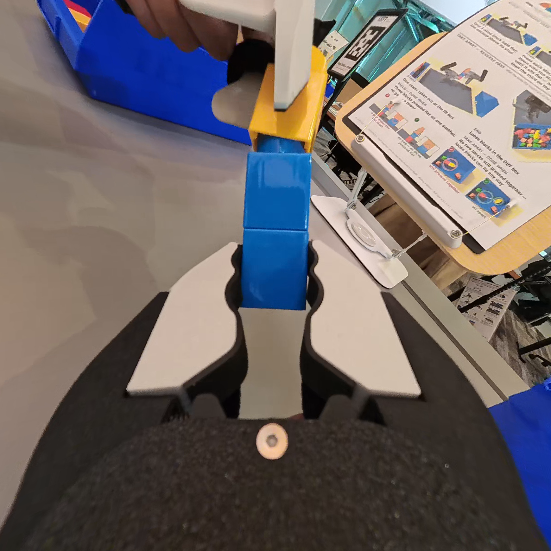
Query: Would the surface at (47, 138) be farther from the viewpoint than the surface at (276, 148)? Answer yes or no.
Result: Yes
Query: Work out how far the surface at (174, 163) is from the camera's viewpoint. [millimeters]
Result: 300
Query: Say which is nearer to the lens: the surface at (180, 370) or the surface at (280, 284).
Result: surface at (180, 370)
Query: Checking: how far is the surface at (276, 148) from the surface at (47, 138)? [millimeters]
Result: 226
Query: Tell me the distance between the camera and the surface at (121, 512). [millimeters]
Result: 42
